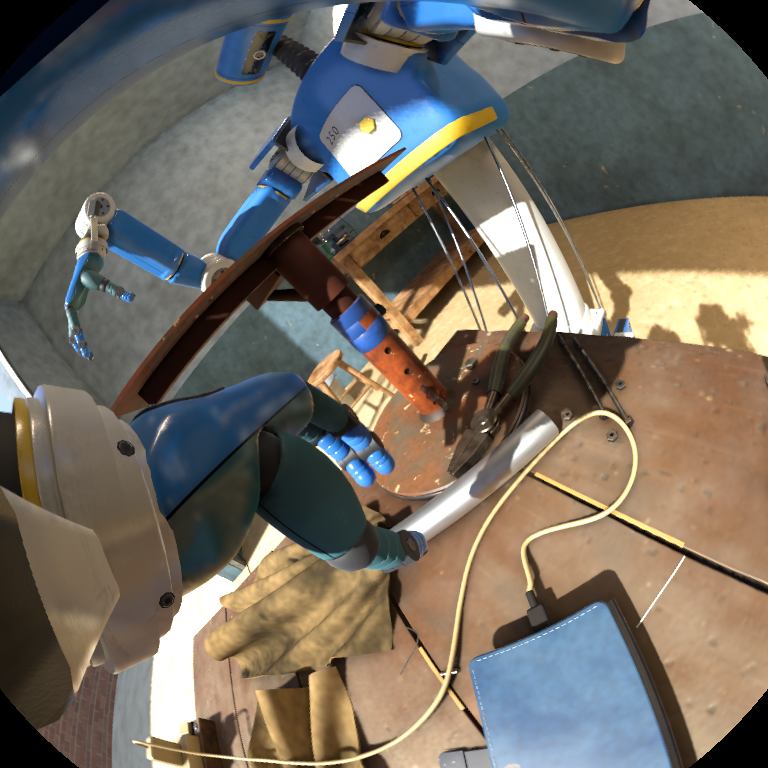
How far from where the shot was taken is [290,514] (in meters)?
0.077

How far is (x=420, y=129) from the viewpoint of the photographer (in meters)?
0.321

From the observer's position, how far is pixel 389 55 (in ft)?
0.744

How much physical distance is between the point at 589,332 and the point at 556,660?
2.561ft

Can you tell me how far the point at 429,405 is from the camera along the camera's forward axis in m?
0.291

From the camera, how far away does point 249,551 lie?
176.8cm

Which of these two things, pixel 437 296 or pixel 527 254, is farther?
pixel 437 296

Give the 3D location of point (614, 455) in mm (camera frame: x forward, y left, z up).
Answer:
(151, -153, -48)

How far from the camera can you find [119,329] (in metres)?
1.691

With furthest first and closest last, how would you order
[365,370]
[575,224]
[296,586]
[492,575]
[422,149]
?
[365,370], [575,224], [422,149], [296,586], [492,575]

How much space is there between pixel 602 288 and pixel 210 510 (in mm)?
1648

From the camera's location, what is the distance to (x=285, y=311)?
2277 millimetres

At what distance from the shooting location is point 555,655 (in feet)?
0.270

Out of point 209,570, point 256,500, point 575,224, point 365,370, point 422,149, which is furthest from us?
point 365,370

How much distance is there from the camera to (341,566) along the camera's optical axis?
0.090 meters

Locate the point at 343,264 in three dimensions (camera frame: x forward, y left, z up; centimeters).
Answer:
(182.5, 26.6, 78.6)

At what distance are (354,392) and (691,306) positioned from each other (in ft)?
7.474

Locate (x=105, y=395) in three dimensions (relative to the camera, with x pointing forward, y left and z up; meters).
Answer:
(1.698, 2.336, -0.096)

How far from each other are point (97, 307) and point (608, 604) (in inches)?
116.92

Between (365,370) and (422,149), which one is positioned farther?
(365,370)

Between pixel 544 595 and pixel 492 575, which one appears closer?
pixel 544 595

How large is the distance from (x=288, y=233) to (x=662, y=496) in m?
0.314

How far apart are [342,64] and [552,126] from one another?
6.610 ft
